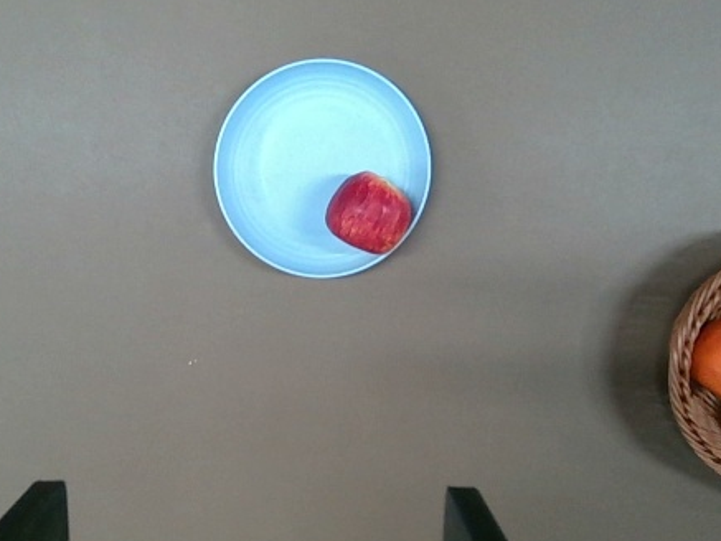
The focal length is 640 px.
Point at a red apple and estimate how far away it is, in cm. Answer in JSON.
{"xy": [370, 211], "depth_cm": 56.4}
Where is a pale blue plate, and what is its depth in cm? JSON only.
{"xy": [284, 160], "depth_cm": 60.4}
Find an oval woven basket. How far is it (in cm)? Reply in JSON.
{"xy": [705, 424], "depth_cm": 59.8}
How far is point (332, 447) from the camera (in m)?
0.648
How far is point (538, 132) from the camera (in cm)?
60.0
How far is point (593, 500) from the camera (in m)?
0.647
